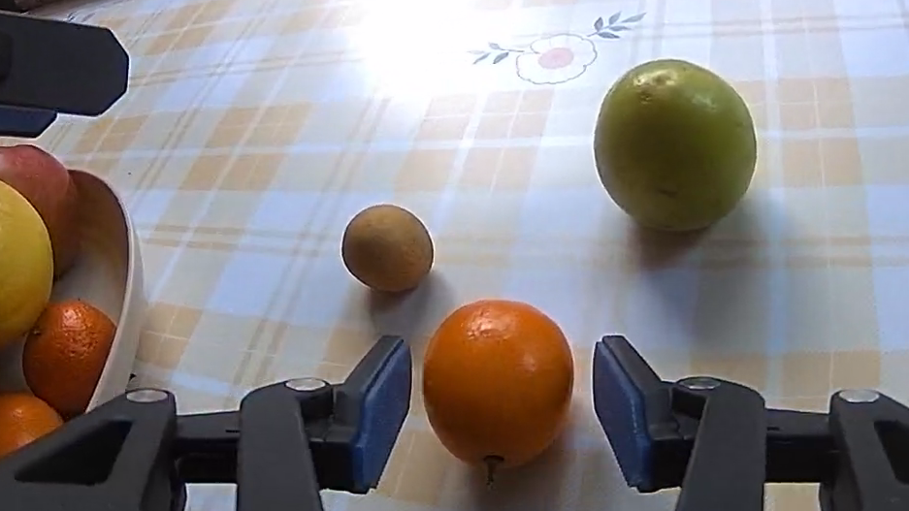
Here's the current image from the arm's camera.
Between the green round fruit @ <674, 144> and the orange, the nearer to the camera turns out to be the orange.
Side to side, the width of the orange is about 3 cm.
From where the picture was taken, the small brown fruit @ <388, 247> is about 21 cm away.
The small brown fruit @ <388, 247> lies at a distance from the green round fruit @ <674, 144> of about 9 cm.
Measured across, the small brown fruit @ <388, 247> comes to 3 cm.
The real width of the green round fruit @ <674, 144> is roughly 5 cm.
